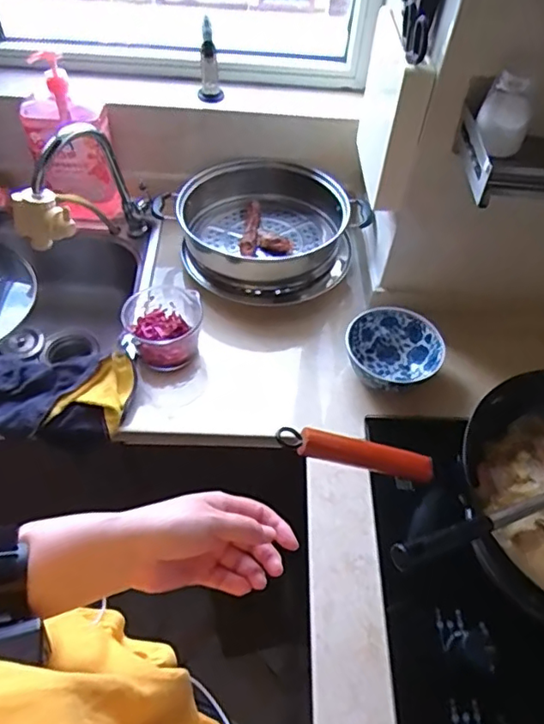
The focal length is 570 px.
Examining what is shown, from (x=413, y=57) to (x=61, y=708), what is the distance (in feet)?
2.28

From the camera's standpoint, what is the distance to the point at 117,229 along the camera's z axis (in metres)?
1.06

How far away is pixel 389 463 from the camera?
61.0 centimetres

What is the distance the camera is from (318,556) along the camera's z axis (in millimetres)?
708

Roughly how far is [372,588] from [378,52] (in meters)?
0.75

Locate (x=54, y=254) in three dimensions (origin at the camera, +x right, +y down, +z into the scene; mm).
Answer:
(-411, -203, 1080)

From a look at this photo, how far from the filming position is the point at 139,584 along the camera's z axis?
0.42m

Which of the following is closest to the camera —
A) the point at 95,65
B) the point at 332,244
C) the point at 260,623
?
the point at 332,244

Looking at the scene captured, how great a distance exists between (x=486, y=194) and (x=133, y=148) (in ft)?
2.14

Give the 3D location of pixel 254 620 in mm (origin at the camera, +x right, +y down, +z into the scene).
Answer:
(-41, 599, 1306)

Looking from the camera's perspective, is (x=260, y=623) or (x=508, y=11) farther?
(x=260, y=623)

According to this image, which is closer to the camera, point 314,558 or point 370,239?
point 314,558

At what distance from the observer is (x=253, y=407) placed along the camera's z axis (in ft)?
3.82

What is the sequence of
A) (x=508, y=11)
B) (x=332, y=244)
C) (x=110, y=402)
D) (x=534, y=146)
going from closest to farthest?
(x=508, y=11)
(x=534, y=146)
(x=110, y=402)
(x=332, y=244)

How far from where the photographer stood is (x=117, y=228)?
3.485ft

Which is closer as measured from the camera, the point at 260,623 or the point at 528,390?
the point at 528,390

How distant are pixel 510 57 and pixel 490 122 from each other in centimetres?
7.5

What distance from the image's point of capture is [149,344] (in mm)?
819

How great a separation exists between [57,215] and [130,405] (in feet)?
0.94

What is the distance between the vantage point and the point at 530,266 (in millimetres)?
906

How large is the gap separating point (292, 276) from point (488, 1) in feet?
1.54

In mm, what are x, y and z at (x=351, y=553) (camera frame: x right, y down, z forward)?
(100, 241, 706)

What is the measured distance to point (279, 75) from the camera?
1.00m
